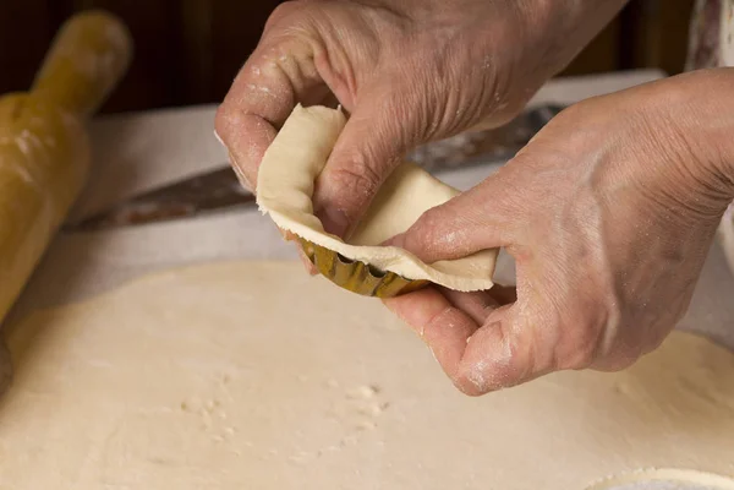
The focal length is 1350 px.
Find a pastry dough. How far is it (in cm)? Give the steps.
Position in the image: (379, 218)
Opposite edges: (269, 150), (492, 284)
Size in the image = sqrt((492 - 269)^2 + (284 - 150)^2) = 260 px
Real size: about 9.2 cm
Depth = focal length * real size / size in the image = 1350 * 9.2 / 260 = 47.8 cm
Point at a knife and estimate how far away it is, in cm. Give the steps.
Position in the image: (237, 196)
Opposite edges: (69, 226), (560, 108)
Size in the image = sqrt((560 - 69)^2 + (226 - 108)^2) = 505 px
Real size: about 25.8 cm
Depth = focal length * real size / size in the image = 1350 * 25.8 / 505 = 69.0 cm
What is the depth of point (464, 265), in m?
0.467
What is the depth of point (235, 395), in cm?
53.9
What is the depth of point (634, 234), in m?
0.440
